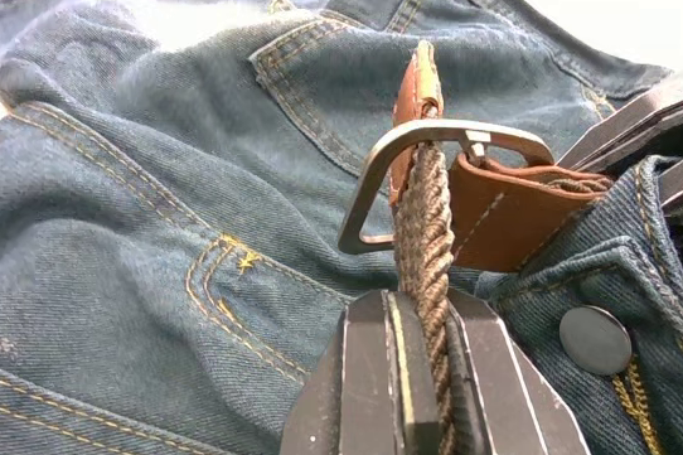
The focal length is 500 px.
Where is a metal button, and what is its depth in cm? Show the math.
Location: (595, 340)
Edges: (561, 323), (631, 358)
Apparent size = √((631 − 561)² + (358 − 323)²) = 78 px
True size ≈ 1.6 cm
Depth = focal length × true size / apparent size = 500 × 1.6 / 78 = 10.3 cm
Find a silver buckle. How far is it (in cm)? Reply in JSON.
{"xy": [475, 135], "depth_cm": 9.8}
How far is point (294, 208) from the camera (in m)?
0.176
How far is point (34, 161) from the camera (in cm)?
17.7
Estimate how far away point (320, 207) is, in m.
0.188
